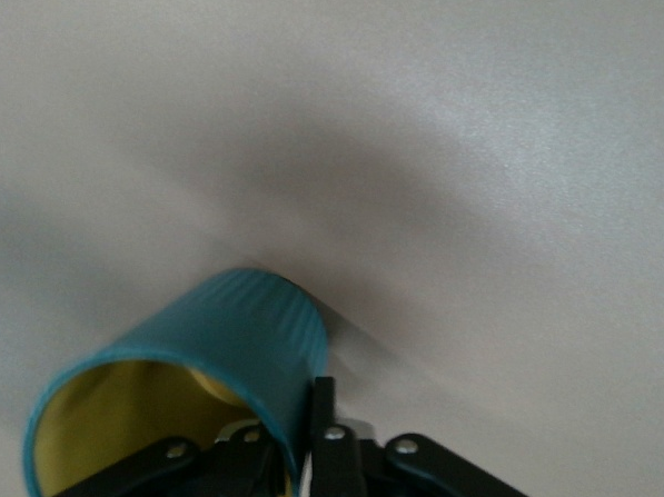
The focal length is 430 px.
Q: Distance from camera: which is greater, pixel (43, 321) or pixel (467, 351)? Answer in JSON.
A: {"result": "pixel (43, 321)"}
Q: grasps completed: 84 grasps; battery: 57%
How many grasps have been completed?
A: 84 grasps have been completed.
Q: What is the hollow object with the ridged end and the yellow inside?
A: It looks like a blue plastic cup lying tilted, with its open end facing the camera.
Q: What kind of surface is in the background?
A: A plain, pale grey surface
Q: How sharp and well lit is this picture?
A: It is rather dim and soft, with blurry shadows and a faint bright patch at the upper right.
